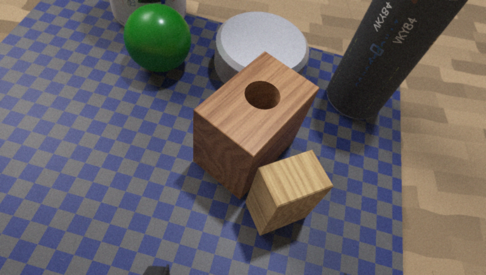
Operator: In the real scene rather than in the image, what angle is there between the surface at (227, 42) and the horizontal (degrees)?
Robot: 0
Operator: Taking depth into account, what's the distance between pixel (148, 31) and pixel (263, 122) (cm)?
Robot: 13
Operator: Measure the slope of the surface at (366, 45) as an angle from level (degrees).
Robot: 90
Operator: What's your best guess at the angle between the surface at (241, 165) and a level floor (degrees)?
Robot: 90
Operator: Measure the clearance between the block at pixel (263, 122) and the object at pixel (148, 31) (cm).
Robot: 7
